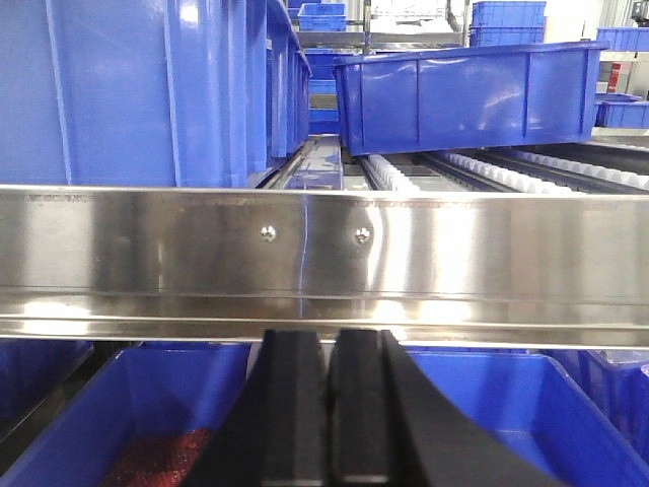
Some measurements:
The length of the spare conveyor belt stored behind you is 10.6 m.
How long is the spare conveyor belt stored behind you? The spare conveyor belt is 10.6 m long.
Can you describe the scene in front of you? A shiny metal rail runs across the view, with rows of white rollers and large blue plastic containers behind it. More blue bins are stacked in the background, and another blue bin sits below the rail with something reddish inside. Dark, blurry gripper fingers reach up from the bottom of the view.
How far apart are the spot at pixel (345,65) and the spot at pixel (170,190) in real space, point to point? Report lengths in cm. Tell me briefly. The distance is about 66.1 centimeters.
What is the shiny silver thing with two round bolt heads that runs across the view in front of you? It is a metal side rail of what looks like a conveyor.
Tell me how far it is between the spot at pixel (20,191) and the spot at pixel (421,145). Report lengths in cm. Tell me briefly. About 73.3 centimeters.
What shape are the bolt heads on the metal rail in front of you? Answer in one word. Round
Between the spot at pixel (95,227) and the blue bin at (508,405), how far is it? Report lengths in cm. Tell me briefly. The distance is about 89.7 centimeters.
